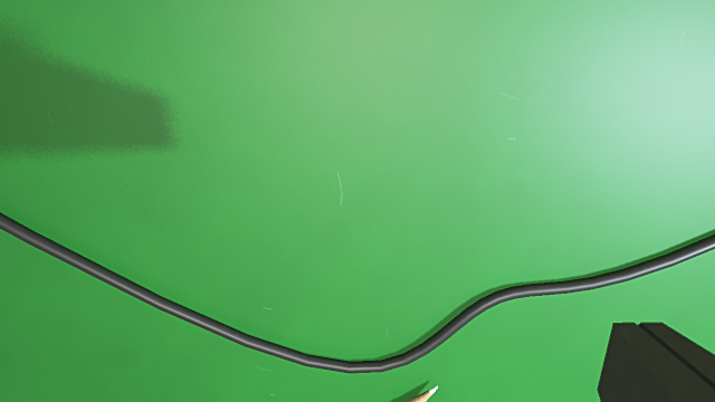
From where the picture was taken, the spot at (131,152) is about 7 inches away.
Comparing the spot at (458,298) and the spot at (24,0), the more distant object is the spot at (458,298).
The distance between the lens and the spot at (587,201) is 8 inches.
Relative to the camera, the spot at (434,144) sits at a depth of 7 inches.
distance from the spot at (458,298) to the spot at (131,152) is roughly 6 inches
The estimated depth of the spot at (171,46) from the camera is 7 inches.
